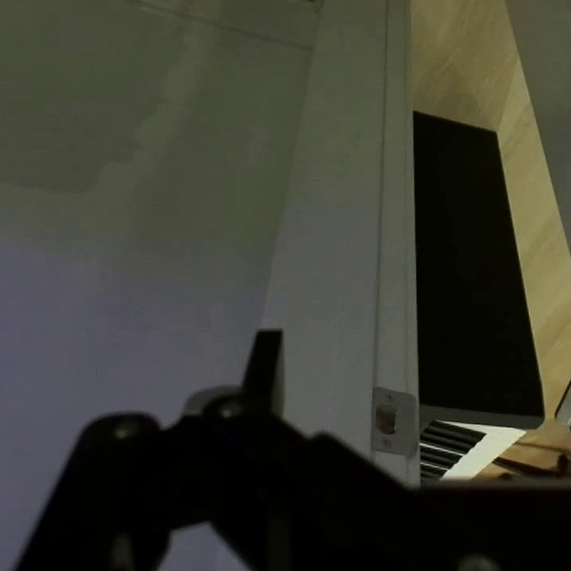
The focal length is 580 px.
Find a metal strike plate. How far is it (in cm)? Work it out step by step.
Position in the image: (393, 405)
Opposite edges: (394, 452), (396, 391)
Size in the image = √((396 - 394)² + (452 - 391)²) = 61 px
Physical size ≈ 5.2 cm
Depth = focal length × physical size / size in the image = 580 × 5.2 / 61 = 49.4 cm
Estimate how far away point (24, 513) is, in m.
0.498
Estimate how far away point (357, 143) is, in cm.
70.9
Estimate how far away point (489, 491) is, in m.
0.096
